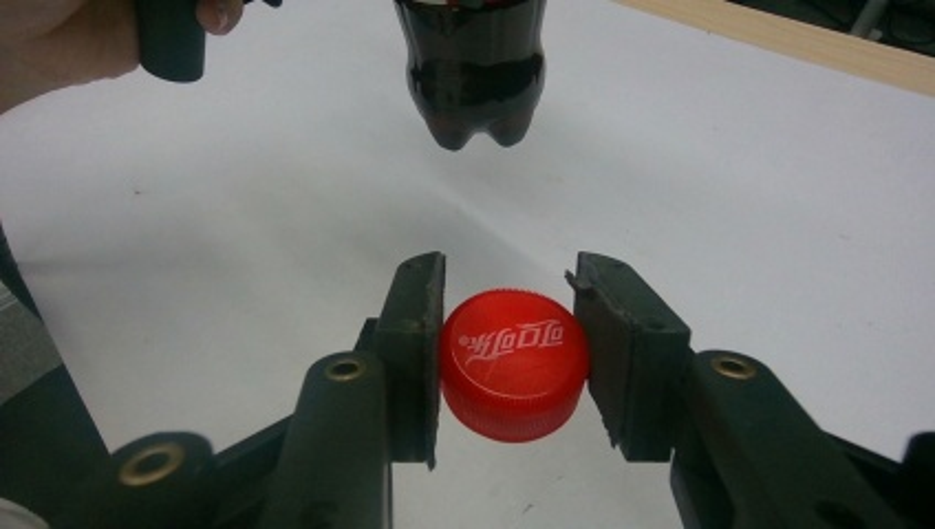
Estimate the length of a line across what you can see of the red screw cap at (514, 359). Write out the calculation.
Real span ~ 3.0 cm
Edge pixels: (514, 289), (514, 441)
Span in pixels = 441 - 289 = 152 px
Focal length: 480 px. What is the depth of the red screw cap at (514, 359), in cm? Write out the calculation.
Depth = focal length * real span / span in pixels = 480 * 3.0 / 152 = 9.5 cm
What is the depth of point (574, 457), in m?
0.21
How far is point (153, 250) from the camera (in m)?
0.30
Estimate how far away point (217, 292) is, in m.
0.28
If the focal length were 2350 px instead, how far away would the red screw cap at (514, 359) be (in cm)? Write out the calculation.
Depth = focal length * real span / span in pixels = 2350 * 3.0 / 152 = 46.4 cm
